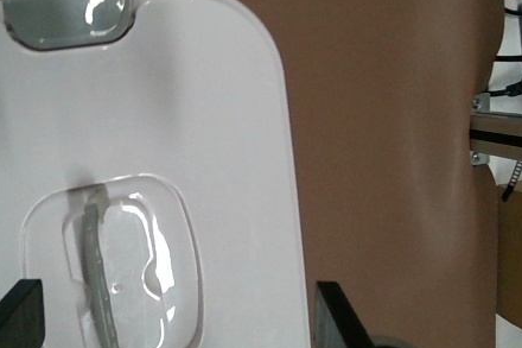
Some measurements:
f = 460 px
[request] Euclidean distance, fingertips → the lid located at (118, 171)?
A: 5 cm B: 11 cm C: 1 cm D: 2 cm
[reply] B
